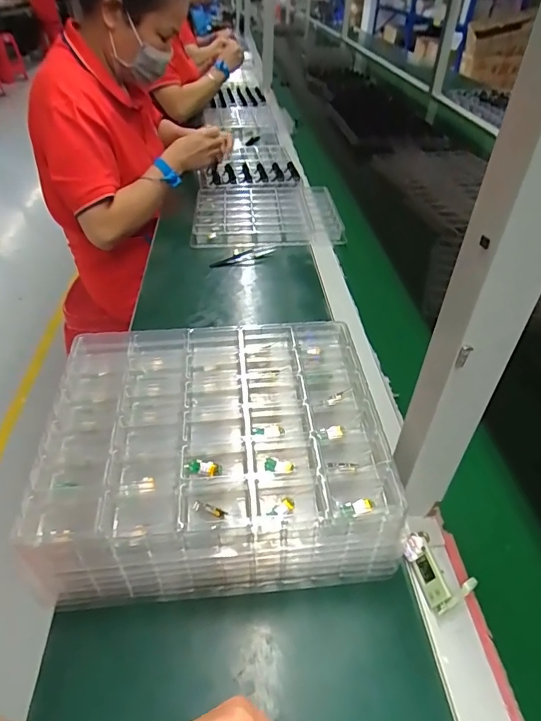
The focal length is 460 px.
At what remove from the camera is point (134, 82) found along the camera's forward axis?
38.02 inches

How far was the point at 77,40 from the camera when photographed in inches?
34.27

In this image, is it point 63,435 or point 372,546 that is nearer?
point 372,546

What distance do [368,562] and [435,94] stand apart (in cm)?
196.7

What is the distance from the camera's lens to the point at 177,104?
139.1 centimetres

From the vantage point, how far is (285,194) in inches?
39.96

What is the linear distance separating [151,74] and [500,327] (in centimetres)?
95.9

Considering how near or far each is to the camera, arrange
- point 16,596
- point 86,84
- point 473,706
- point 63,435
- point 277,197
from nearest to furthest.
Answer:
1. point 473,706
2. point 63,435
3. point 86,84
4. point 277,197
5. point 16,596

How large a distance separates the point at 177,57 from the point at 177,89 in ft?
0.55

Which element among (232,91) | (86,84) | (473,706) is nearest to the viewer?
(473,706)

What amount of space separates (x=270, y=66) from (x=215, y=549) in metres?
1.80

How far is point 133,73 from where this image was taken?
3.017ft

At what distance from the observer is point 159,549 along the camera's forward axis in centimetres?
34.7

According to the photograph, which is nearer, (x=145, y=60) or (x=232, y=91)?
(x=145, y=60)

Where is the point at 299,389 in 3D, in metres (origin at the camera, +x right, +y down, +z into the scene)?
(0.029, 0.029, 0.462)

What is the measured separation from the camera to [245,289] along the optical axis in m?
0.75

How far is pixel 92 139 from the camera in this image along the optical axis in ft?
2.86

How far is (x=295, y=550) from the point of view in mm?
364

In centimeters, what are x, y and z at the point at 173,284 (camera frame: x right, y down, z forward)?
(-16.9, -13.3, 81.3)

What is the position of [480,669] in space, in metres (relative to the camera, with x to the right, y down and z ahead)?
(0.160, 0.235, 0.353)

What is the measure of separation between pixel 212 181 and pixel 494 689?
3.298ft

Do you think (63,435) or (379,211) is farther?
(379,211)

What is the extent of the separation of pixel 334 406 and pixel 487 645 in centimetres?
22.5
